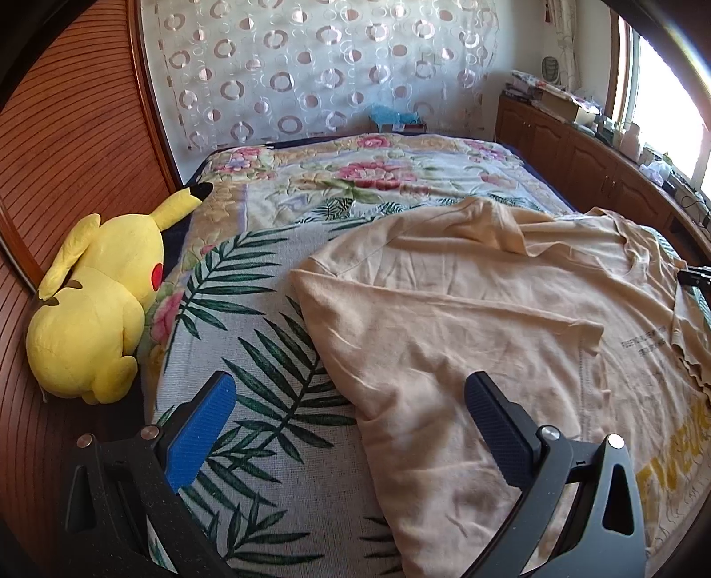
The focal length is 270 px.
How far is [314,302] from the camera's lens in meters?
0.143

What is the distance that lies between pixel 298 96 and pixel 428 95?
87.1 centimetres

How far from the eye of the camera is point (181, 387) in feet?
0.415

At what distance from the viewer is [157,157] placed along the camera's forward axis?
71.0 cm

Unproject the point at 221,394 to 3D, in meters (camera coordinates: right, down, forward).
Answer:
(-0.050, 0.037, 0.095)

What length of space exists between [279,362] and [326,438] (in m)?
0.046

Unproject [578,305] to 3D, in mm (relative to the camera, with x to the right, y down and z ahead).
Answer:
(160, 5, 141)

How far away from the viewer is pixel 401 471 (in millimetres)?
90

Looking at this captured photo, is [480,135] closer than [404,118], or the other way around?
[404,118]

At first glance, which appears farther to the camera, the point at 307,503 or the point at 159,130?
the point at 159,130

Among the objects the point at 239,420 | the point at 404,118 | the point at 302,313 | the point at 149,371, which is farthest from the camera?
the point at 404,118

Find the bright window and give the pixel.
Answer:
(666, 116)

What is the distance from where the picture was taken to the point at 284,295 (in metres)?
0.164

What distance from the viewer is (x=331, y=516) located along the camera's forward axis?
0.088 m

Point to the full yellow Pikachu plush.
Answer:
(97, 302)

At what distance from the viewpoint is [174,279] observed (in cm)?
47.7

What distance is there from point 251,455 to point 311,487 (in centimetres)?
3.1

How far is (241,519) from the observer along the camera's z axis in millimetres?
85
